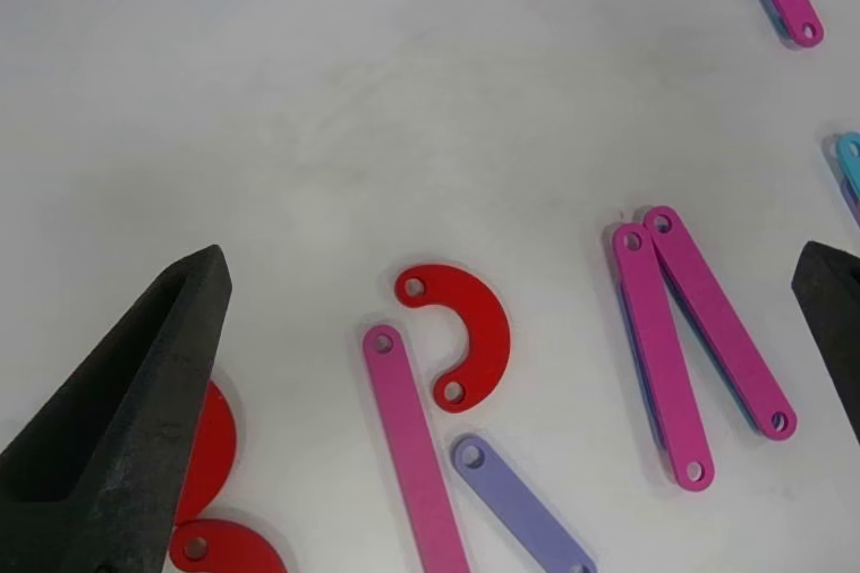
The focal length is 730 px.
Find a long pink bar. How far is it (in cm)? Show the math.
Pixel: (712, 311)
Endpoints: (651, 209), (785, 437)
Apparent span = sqrt((785 - 651)^2 + (437 - 209)^2) = 264 px
Actual span: about 13.0 cm
Distance = focal length * actual span / apparent span = 730 * 13.0 / 264 = 35.9 cm
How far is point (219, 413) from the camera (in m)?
0.301
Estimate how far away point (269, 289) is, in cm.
32.2
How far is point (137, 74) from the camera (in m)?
0.327
